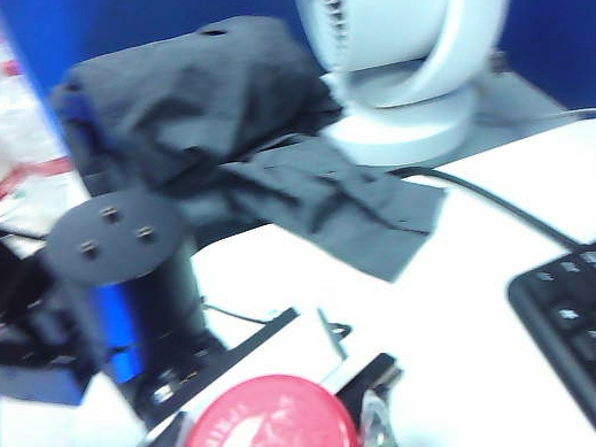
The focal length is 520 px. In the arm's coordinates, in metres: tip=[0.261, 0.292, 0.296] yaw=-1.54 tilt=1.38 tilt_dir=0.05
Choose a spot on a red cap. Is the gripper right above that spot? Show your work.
Red cap: at (271, 430)
Spot straight below the gripper: (277, 419)
Error right in the picture ≈ -0.001 m
Error up in the picture ≈ -0.003 m
Picture right, in the arm's axes = (cos(yaw), sin(yaw)) = (cos(-1.54), sin(-1.54)) = (0.031, -1.000)
Picture up, in the arm's axes = (-sin(yaw), cos(yaw)) = (1.000, 0.031)
Move = error right × picture right + error up × picture up = -0.001 × (0.031, -1.000) + (-0.003) × (1.000, 0.031) = (-0.003, 0.001) m
New position = tip + move = (0.261, 0.292) + (-0.003, 0.001) = (0.258, 0.293) m
Distance to move = √((-0.003)² + 0.001²) = 0.003 m
Lined up (within 0.02 m)? 0.003 < 0.02, so yes
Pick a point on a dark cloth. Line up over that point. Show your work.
Dark cloth: at (206, 102)
Spot straight below the gripper: (277, 419)
Error right in the picture ≈ -0.116 m
Error up in the picture ≈ 0.353 m
Picture right, in the arm's axes = (cos(yaw), sin(yaw)) = (cos(-1.54), sin(-1.54)) = (0.031, -1.000)
Picture up, in the arm's axes = (-sin(yaw), cos(yaw)) = (1.000, 0.031)
Move = error right × picture right + error up × picture up = -0.116 × (0.031, -1.000) + 0.353 × (1.000, 0.031) = (0.349, 0.127) m
New position = tip + move = (0.261, 0.292) + (0.349, 0.127) = (0.610, 0.419) m
Distance to move = √(0.349² + 0.127²) = 0.371 m
Lined up before moving (within 0.02 m)? 0.371 ≥ 0.02, so no
